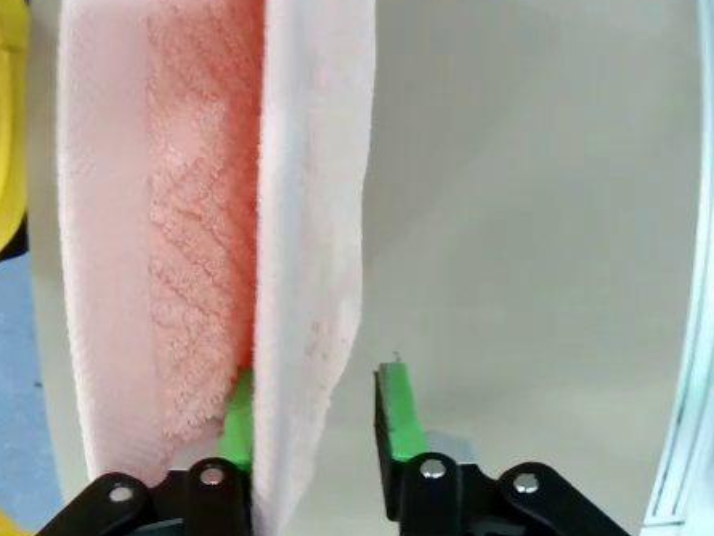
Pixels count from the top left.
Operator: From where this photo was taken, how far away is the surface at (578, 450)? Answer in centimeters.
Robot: About 47.9 cm
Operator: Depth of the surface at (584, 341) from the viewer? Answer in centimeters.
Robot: About 46.0 cm
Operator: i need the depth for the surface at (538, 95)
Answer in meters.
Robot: About 0.427 m
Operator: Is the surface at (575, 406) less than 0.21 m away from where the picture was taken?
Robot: No
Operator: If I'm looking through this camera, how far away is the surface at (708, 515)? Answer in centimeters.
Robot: About 61.6 cm
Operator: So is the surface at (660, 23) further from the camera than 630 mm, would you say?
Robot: No
